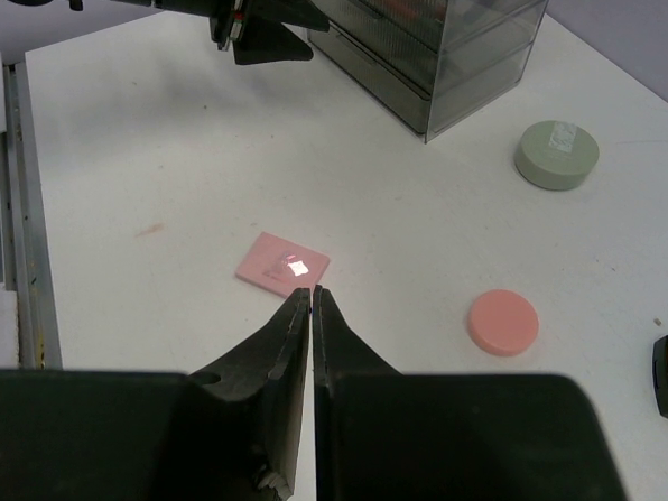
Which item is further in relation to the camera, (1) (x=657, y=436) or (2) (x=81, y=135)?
(2) (x=81, y=135)

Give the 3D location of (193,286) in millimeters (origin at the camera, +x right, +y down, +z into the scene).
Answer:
(-133, 34, 414)

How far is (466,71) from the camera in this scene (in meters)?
0.451

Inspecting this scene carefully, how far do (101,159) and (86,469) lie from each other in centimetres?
55.7

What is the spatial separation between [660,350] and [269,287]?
327mm

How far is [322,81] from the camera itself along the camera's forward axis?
564mm

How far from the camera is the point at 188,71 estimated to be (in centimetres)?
59.0

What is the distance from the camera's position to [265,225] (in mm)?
448

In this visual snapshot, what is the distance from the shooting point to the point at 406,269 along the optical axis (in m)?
0.412

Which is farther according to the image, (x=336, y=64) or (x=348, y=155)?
(x=336, y=64)

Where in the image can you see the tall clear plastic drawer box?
(430, 33)

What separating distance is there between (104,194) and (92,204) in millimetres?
17

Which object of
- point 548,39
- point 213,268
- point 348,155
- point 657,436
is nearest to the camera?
point 657,436

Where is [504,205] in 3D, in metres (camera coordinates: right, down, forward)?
(0.173, -0.045, 0.445)

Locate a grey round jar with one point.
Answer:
(556, 156)

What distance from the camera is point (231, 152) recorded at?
0.504 meters

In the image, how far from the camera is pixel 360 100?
54.0cm

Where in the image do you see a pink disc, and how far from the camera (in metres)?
[503, 322], 0.363 metres

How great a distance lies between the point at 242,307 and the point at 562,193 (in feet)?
1.114

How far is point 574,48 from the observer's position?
1.876ft
